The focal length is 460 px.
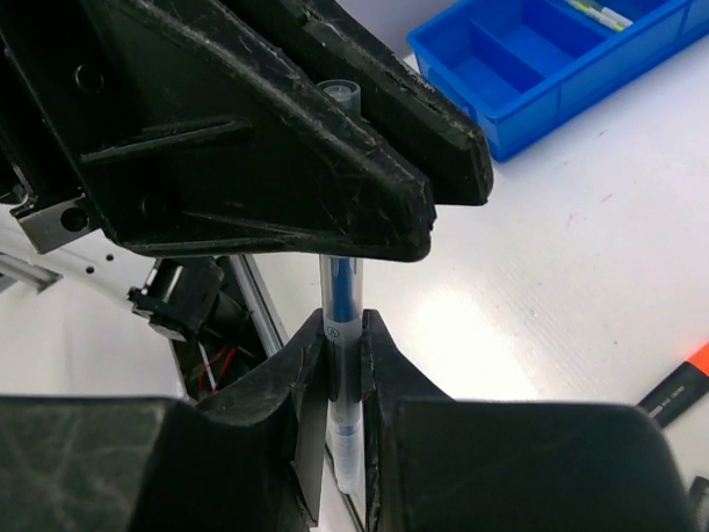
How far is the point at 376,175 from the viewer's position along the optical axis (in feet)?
0.222

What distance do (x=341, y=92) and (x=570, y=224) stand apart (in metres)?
0.459

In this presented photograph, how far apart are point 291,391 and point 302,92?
5.2cm

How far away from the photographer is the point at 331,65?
85mm

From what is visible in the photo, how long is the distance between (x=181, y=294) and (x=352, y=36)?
39.6 cm

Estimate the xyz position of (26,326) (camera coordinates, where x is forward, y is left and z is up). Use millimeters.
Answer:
(683, 490, -90)

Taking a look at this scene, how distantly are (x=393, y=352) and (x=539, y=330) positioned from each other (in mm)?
379

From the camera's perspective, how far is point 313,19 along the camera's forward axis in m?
0.084

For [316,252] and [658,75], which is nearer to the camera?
[316,252]

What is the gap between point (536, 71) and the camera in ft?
1.674

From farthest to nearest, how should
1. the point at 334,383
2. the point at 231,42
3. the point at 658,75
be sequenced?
the point at 658,75 → the point at 334,383 → the point at 231,42

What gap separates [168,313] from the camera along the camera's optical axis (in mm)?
428

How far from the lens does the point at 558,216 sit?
486mm

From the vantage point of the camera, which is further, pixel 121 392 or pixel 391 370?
pixel 121 392

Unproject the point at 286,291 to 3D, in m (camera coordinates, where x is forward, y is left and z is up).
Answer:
(0.561, 0.084, -0.031)

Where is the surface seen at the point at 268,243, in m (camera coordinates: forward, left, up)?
(0.092, 0.017, 0.004)

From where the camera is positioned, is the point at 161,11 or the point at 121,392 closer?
the point at 161,11

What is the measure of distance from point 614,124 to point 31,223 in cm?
57.4

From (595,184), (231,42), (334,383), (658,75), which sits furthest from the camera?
(658,75)

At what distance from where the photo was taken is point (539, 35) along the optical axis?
0.606m

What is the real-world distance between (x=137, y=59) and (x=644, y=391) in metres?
0.445

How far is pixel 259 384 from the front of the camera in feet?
0.282

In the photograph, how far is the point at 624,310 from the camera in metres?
0.422
